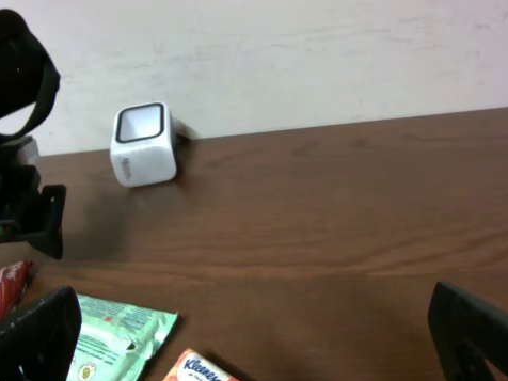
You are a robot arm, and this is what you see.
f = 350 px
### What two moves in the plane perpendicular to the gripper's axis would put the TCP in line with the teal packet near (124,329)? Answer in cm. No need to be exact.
Shift 10 centimeters left and 14 centimeters down.

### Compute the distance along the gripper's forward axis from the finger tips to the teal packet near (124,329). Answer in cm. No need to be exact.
Estimated 12 centimeters.

